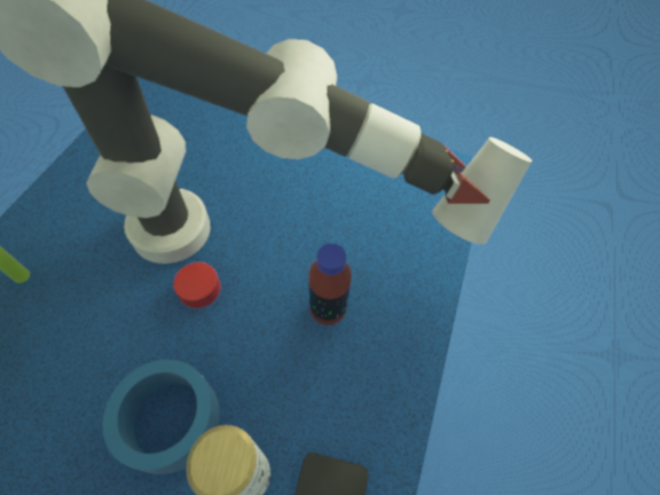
At what distance from the camera does the cup near (494, 182) appear (cm)?
Answer: 43.5 cm
How far from the camera would you say the cylinder near (197, 285) is (cm)?
Answer: 53.3 cm
How far away from the viewer does the can near (227, 468) sit (cm)?
Answer: 33.5 cm
In terms of distance from the camera, does point (628, 120) exceed point (139, 99)? Reply YES or NO.
Answer: YES
Verify: point (479, 136) has smaller depth from the camera than point (213, 494). Reply YES or NO.
Answer: NO
